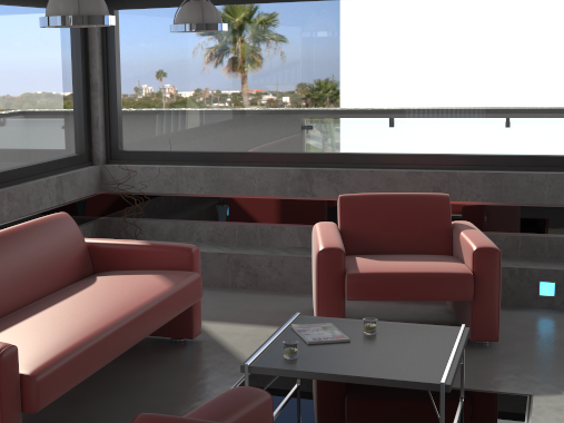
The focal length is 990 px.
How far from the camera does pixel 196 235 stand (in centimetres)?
864

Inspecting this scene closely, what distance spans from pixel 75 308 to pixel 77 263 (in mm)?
1005

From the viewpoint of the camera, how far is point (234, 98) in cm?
856

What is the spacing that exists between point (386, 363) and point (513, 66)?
3.81 m

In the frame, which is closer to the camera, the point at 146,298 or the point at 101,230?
the point at 146,298

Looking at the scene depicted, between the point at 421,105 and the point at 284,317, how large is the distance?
7.07 ft

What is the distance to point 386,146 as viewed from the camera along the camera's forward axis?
8275mm

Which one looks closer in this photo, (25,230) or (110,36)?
(25,230)

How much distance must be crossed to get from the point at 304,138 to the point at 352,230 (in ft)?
4.85

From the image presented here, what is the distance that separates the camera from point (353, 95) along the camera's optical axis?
8.28 m

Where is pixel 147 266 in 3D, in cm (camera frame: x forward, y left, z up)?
(659, 91, -37)

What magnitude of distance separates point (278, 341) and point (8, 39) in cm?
366

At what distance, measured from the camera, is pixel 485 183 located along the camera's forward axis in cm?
793

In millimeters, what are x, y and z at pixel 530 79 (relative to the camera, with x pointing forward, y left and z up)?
(7911, -1912, 1024)

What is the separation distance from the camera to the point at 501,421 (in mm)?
5291

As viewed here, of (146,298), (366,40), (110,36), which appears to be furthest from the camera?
(110,36)

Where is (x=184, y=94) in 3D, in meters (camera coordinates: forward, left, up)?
(8.67, 0.86, 1.04)

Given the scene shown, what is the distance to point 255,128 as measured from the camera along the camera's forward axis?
854 centimetres

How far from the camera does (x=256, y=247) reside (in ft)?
27.5

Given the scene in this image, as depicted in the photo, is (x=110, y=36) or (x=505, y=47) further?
(x=110, y=36)

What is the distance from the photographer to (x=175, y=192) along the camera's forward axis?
864 cm

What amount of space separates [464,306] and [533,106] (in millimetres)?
1995

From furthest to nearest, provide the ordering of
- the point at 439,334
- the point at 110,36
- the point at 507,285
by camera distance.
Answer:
the point at 110,36 > the point at 507,285 > the point at 439,334
